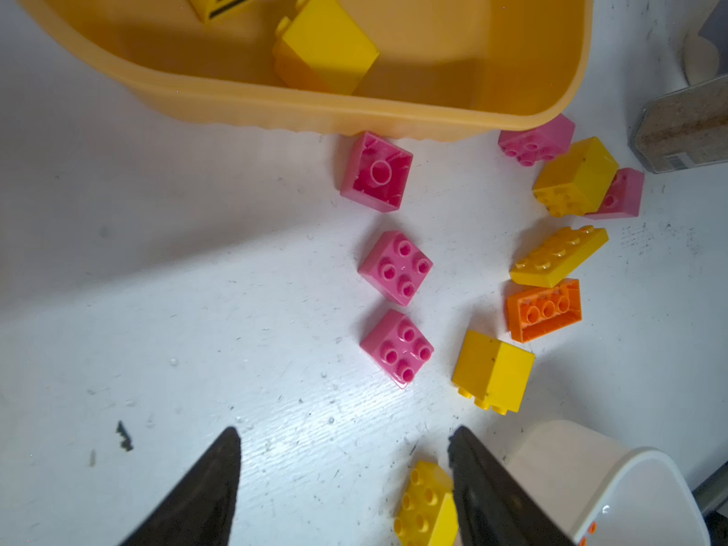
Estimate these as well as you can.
Does a rightward nudge carry the yellow tub at (482, 65) away from the centre or toward the centre of the image?
away from the centre
Scanning this photo from bottom to top, which of the yellow block at (549, 264) or the yellow brick at (494, 366) do you reach last?
the yellow block
If the yellow tub at (482, 65) swapped spots with whatever lies at the centre of the frame, would the centre item head right or left?
right
If the camera swivels sideways, in which direction, left or right, does the yellow block at (549, 264) get centred before it is lost?
right
Where, left or right, would the yellow block at (549, 264) be in a top-bottom flipped copy of the picture?
right
Treating the picture as a map oriented with north at the top, which is further south: the yellow block at (549, 264) or the yellow brick at (494, 366)?
the yellow brick
